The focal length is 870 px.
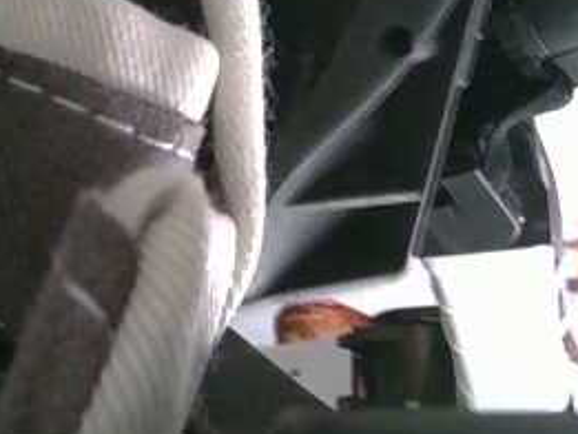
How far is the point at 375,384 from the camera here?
0.582 meters

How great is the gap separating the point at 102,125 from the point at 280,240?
11.7 cm

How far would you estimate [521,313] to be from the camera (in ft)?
1.513

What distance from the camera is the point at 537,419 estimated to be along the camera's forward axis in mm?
37

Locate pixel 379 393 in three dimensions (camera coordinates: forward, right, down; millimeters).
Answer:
(579, 55, 111)

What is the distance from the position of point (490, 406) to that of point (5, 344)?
46.5 cm

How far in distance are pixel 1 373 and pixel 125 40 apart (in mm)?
37

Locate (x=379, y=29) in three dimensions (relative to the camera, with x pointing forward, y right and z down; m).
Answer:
(0.207, 0.021, -0.044)

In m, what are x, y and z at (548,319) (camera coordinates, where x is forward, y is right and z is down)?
(0.472, 0.127, 0.051)

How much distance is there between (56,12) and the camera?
0.089m

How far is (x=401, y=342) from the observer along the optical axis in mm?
585

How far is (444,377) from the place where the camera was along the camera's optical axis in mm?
571

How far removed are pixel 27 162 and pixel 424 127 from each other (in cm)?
14.4

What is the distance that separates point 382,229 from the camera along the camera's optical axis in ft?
0.746

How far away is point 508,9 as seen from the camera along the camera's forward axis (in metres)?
0.292

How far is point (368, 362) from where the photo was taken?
1.926 ft
